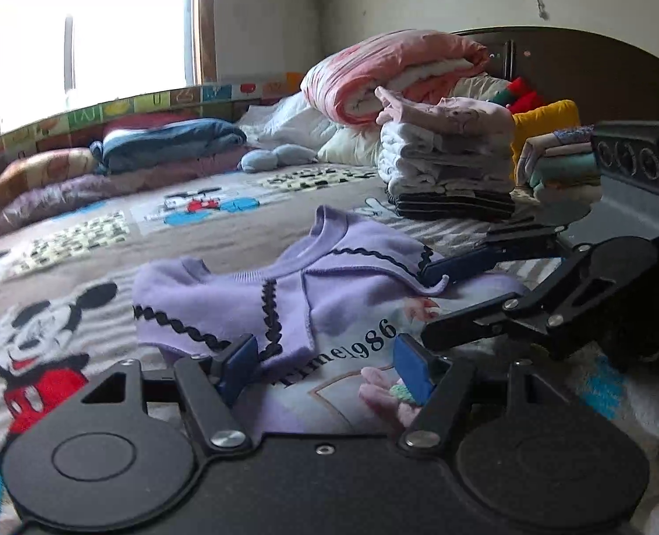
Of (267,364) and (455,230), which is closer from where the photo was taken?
(267,364)

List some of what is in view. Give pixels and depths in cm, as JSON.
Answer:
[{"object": "lilac sweater", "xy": [324, 300], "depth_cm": 18.4}, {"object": "rolled pink quilt", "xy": [391, 74], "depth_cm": 83.2}]

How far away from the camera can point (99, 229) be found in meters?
0.553

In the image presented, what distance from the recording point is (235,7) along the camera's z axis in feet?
4.249

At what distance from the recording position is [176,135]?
1022mm

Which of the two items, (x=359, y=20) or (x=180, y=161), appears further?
(x=359, y=20)

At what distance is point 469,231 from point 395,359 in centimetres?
33.1

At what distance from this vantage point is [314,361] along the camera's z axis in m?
0.138

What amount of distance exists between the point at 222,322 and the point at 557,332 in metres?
0.155

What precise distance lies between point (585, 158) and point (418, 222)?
0.345m

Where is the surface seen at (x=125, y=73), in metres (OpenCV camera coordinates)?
(-1.023, -0.975, 1.191)

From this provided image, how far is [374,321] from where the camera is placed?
163 millimetres

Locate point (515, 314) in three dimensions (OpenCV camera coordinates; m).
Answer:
(0.081, 0.020, 0.124)

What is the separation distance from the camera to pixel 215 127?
112.4 centimetres

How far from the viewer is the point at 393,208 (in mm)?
520

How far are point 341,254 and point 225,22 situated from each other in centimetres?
175.9

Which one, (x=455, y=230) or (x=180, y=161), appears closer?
(x=455, y=230)

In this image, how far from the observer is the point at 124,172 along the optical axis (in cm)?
92.2
